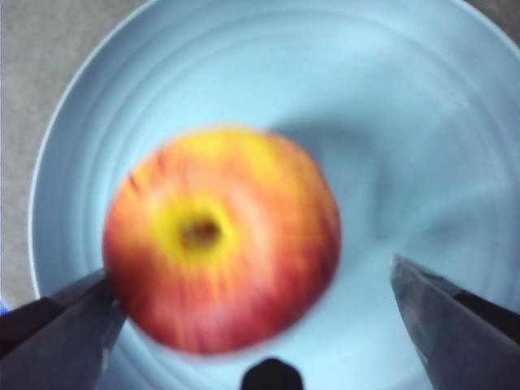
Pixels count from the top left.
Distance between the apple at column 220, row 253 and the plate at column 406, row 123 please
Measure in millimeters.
The real-world distance between the apple at column 220, row 253 and the plate at column 406, row 123 is approximately 96 millimeters.
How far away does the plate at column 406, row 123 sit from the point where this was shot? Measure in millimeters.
The plate at column 406, row 123 is at a depth of 144 millimeters.
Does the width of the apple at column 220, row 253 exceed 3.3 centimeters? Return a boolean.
True
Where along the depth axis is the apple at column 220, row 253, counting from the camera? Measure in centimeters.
The camera sees the apple at column 220, row 253 at a depth of 9.0 centimeters.
